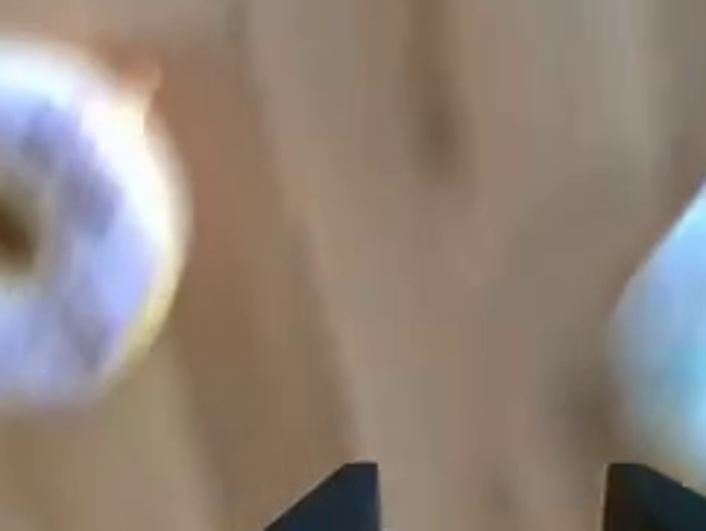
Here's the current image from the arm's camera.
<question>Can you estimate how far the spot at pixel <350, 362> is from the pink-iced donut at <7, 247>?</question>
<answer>Best guess: 85 millimetres.</answer>
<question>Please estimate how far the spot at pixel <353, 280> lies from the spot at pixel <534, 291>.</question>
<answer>45 millimetres</answer>
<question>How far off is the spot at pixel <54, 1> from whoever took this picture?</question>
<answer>Approximately 234 millimetres.</answer>
